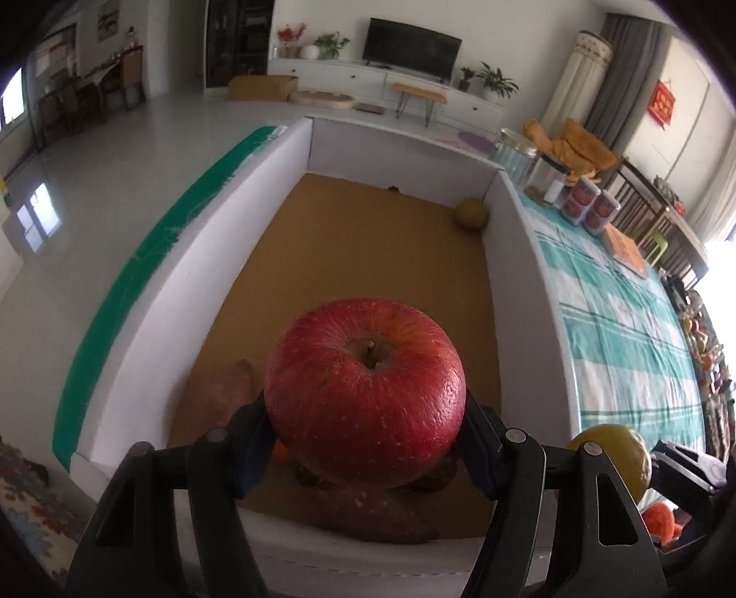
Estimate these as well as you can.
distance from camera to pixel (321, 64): 195.0 cm
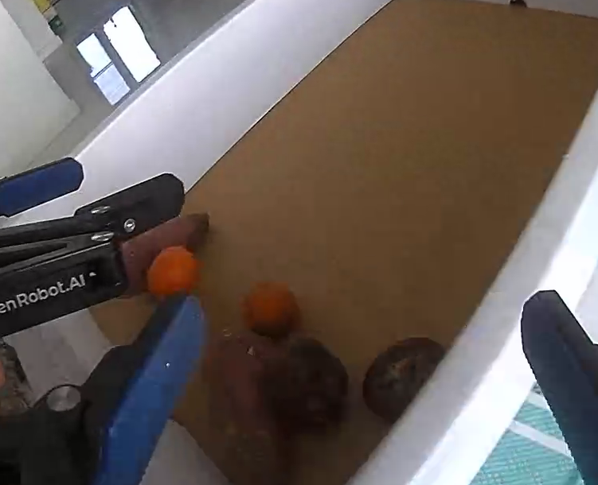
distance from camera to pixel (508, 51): 34.5 cm
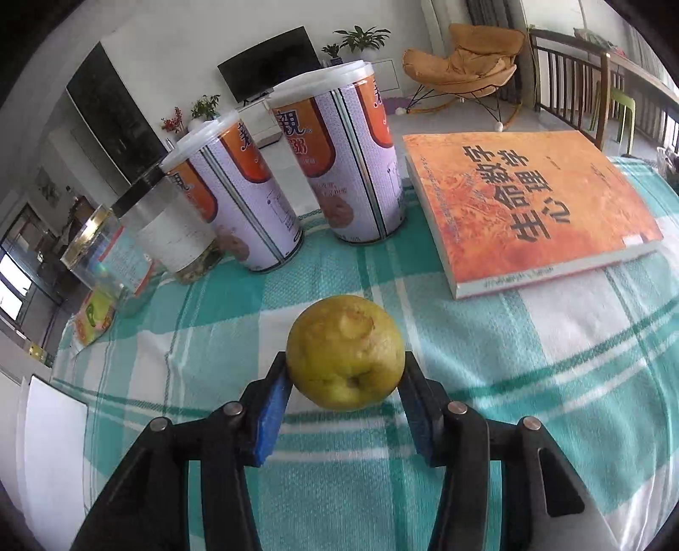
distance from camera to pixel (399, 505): 9.0 cm
